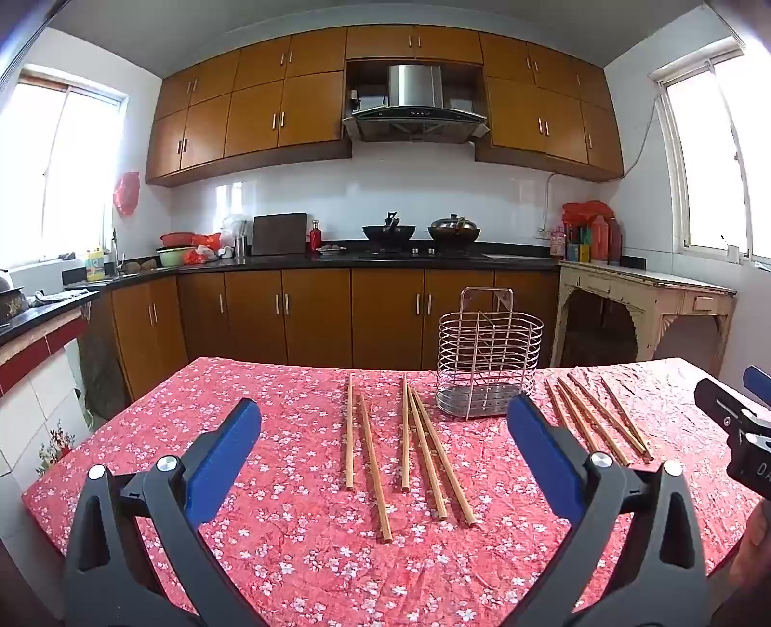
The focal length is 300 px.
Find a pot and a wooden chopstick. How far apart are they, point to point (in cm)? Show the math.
Pot: at (453, 231), depth ≈ 163.7 cm
Wooden chopstick: at (434, 436), depth ≈ 33.8 cm
Difference in the image plane ≈ 70.4 cm
Depth difference = 163.7 − 33.8 = 129.9 cm
Straight-line distance = √(difference in the image plane² + depth difference²) = √(70.4² + 129.9²) = 147.8 cm
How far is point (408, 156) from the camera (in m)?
1.897
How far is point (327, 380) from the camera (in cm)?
49.6
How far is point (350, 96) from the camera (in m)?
1.639
